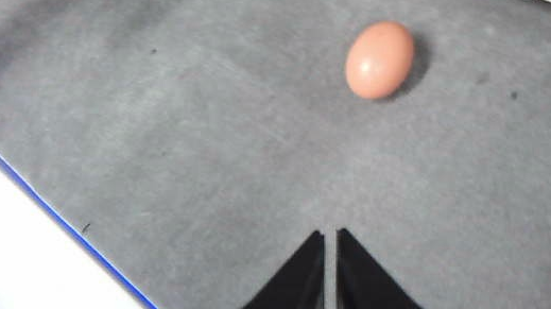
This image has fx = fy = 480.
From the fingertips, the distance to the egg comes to twenty-two centimetres.
